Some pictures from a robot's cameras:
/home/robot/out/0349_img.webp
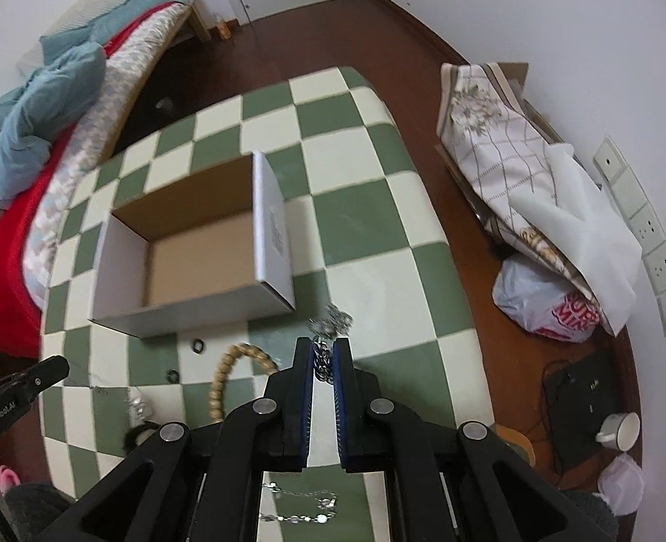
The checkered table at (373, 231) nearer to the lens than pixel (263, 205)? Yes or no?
No
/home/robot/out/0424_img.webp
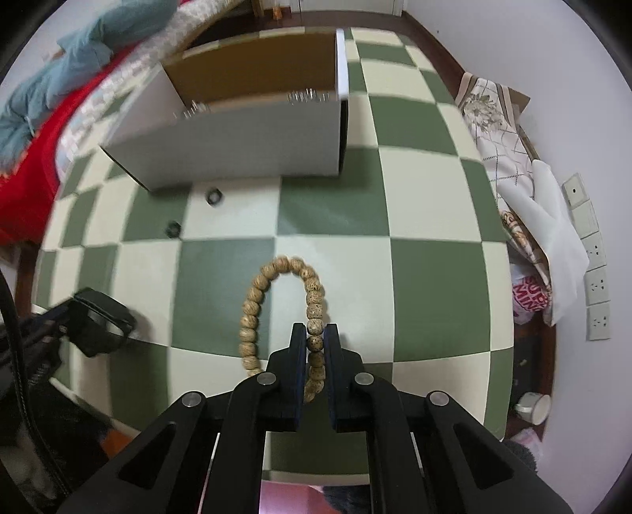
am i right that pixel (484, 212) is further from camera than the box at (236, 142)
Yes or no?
Yes
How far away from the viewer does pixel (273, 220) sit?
6.4in
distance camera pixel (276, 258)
6.0in
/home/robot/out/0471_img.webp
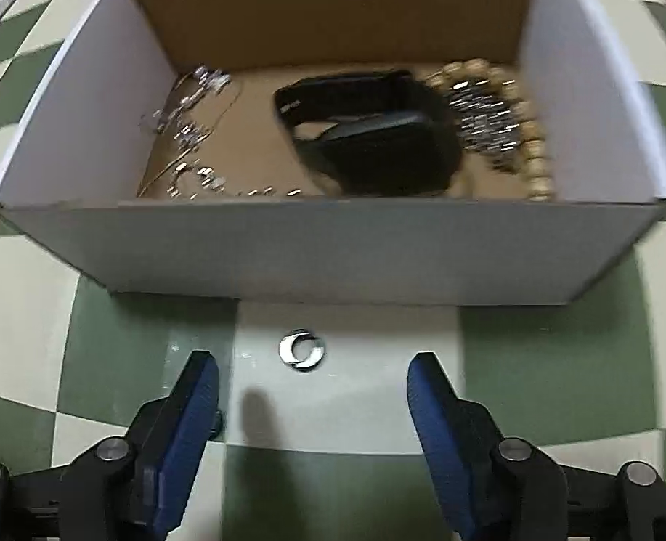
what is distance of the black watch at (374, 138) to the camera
5.0in
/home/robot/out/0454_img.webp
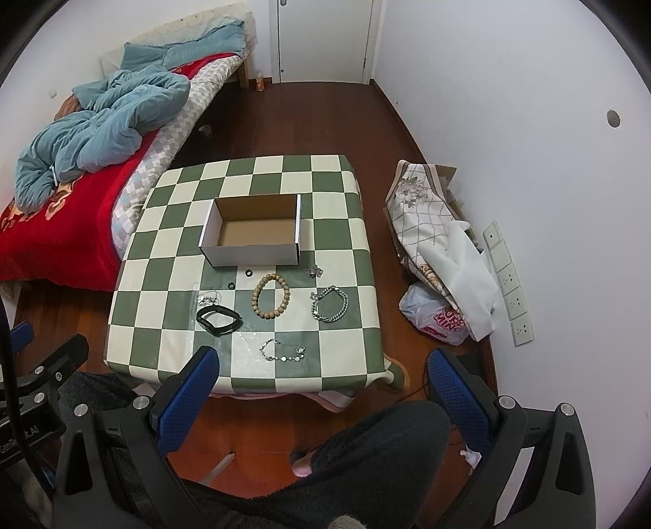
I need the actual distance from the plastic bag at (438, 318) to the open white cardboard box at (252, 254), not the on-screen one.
24.1in
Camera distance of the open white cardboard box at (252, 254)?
17.2in
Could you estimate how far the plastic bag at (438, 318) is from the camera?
29.5in
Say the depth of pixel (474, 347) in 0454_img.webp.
32.9in
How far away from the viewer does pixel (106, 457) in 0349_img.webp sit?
8.5in
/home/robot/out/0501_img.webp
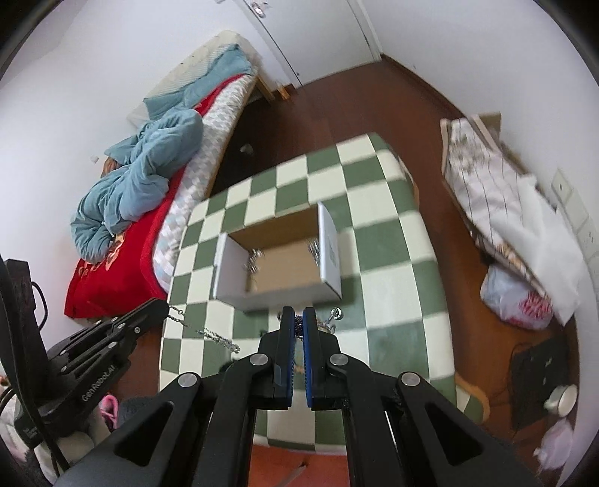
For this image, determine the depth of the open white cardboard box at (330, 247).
12.1in
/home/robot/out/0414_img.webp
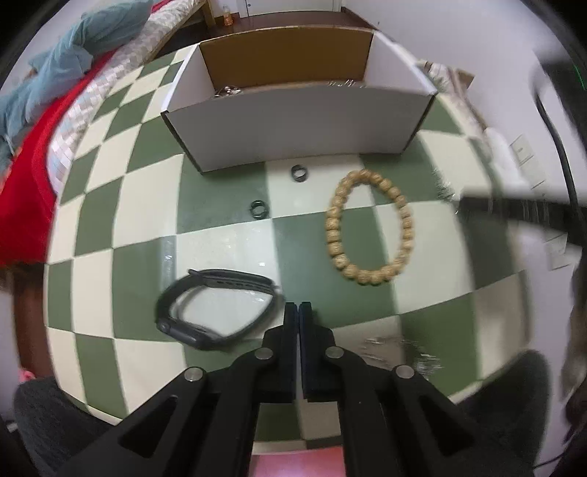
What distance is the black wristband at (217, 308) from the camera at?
5.6in
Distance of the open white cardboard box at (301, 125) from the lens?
5.3in
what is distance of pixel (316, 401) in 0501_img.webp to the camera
2.4in
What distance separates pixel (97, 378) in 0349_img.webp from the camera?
10.0in
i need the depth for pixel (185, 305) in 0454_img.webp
16.8in
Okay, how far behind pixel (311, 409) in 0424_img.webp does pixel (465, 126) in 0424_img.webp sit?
2.0in
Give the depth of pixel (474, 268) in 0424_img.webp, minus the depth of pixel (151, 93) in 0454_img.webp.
-14.0in
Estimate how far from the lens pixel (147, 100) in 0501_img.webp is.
65.0in
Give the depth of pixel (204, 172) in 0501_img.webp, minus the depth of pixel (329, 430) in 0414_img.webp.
26.5in
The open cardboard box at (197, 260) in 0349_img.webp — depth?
11.2in
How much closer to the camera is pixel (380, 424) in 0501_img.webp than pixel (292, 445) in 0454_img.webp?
25.0in
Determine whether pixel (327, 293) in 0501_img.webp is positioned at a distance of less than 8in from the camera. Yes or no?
No
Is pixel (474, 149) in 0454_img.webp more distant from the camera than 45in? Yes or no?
No
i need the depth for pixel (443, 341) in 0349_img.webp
8.6in
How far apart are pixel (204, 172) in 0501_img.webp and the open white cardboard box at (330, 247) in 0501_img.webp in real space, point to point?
27.4in
